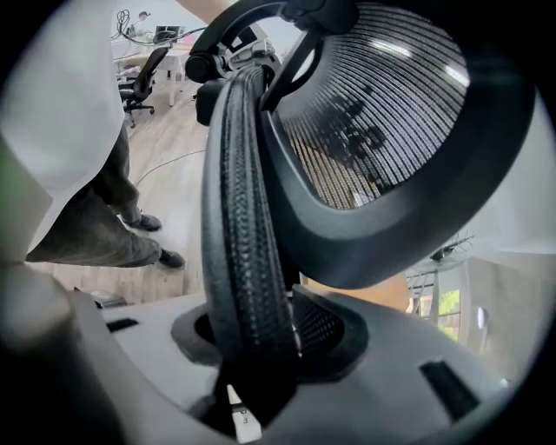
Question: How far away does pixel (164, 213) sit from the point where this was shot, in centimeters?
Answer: 88.8 centimeters

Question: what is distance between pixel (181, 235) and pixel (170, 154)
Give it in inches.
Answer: 35.1 inches

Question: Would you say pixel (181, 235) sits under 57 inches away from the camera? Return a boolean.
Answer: true

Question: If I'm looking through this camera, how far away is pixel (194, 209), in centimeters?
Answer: 101.9 centimeters

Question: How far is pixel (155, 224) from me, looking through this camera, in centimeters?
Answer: 80.4 centimeters

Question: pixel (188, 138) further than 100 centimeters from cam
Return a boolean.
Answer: true

